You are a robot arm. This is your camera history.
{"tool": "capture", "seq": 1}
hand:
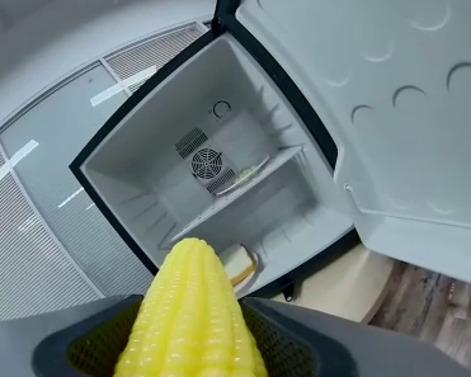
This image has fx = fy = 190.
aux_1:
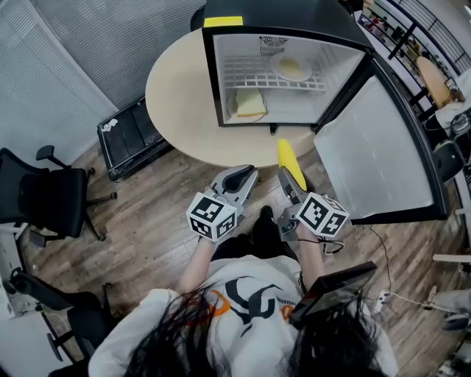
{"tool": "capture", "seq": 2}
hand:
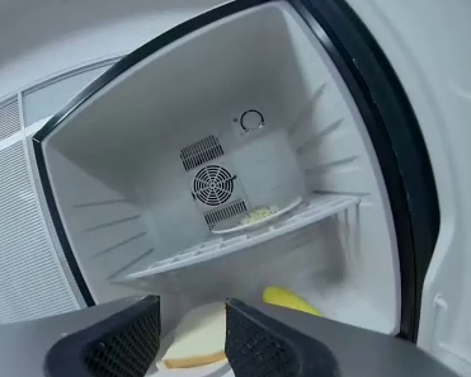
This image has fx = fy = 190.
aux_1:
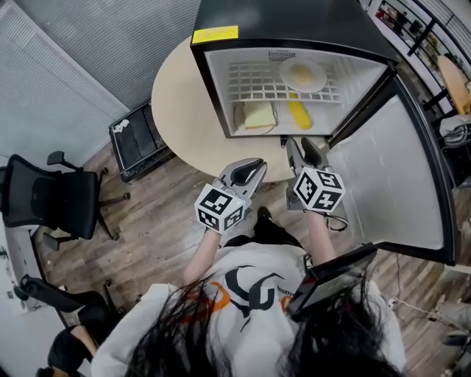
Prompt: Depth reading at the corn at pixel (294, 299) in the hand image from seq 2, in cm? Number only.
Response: 26.5

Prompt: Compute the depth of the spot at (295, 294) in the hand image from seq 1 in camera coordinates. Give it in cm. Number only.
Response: 34.9

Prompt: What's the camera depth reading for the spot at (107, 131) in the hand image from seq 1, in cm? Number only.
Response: 29.4

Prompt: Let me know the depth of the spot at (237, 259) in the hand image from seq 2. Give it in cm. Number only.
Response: 38.8

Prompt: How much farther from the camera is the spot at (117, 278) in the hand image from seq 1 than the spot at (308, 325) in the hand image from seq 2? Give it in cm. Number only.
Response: 103.7

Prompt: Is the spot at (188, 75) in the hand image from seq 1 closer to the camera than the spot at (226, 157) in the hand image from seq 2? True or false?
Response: true

